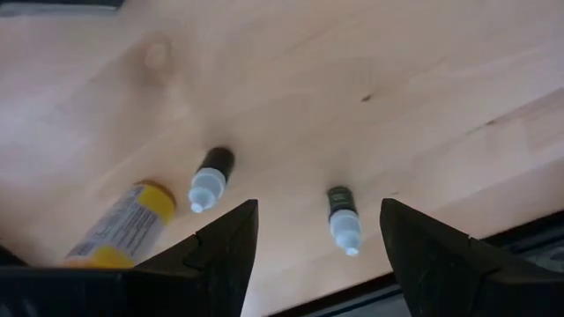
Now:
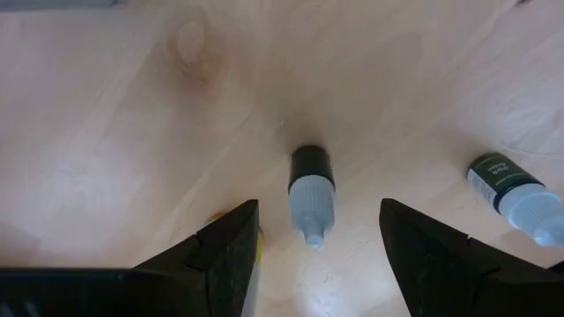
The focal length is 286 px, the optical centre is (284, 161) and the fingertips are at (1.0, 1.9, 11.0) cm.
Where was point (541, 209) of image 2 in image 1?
[346, 225]
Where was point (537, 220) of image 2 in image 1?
[340, 230]
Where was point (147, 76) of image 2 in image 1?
[117, 68]
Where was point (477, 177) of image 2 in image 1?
[328, 199]
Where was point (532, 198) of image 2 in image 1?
[345, 218]
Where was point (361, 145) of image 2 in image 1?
[259, 158]
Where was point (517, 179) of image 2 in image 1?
[345, 206]
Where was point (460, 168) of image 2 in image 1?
[322, 191]
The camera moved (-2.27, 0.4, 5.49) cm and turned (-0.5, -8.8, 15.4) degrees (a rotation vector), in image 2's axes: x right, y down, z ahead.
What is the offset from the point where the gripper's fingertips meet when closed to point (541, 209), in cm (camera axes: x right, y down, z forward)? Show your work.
Match in image 1: (346, 225)
Lens distortion: small
With the camera's turn undone = (346, 225) rotated by (0.5, 8.8, -15.4) degrees = (409, 200)
Disparity in x = 409 - 541 = -132 px
Pixels from centre = 409 - 284 = 125 px
Depth = (focal length · move right - pixels from centre · move ahead) / disparity = (286 · (-2.27) - 125 · 5.49) / (-132) = (-649.22 - 686.25) / (-132) = -1335.47 / (-132) = 10.1 cm
Right of the camera = (x - centre x) · depth / focal length = (541 - 284) · 10.1 / 286 = 9.1 cm
Down from the camera = (y - centre y) · depth / focal length = (209 - 161) · 10.1 / 286 = 1.7 cm
Offset = (right, down, depth) - fingertips = (9.1, 1.7, 10.1) - (1.0, 1.9, 11.0) = (8.1, -0.2, -0.9) cm
Would closing now pinch that exact spot? no
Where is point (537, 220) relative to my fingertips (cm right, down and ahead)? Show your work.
Match in image 1: (340, 230)
Lens distortion: small
With the camera's turn undone = (340, 230) rotated by (0.5, 8.8, -15.4) degrees = (404, 206)
Disparity in x = 404 - 537 = -133 px
Pixels from centre = 404 - 284 = 120 px
Depth = (focal length · move right - pixels from centre · move ahead) / disparity = (286 · (-2.27) - 120 · 5.49) / (-133) = (-649.22 - 658.8) / (-133) = -1308.02 / (-133) = 9.8 cm
Right of the camera = (x - centre x) · depth / focal length = (537 - 284) · 9.8 / 286 = 8.7 cm
Down from the camera = (y - centre y) · depth / focal length = (220 - 161) · 9.8 / 286 = 2.0 cm
Offset = (right, down, depth) - fingertips = (8.7, 2.0, 9.8) - (1.0, 1.9, 11.0) = (7.7, 0.1, -1.2) cm
Would closing now pinch that exact spot? no
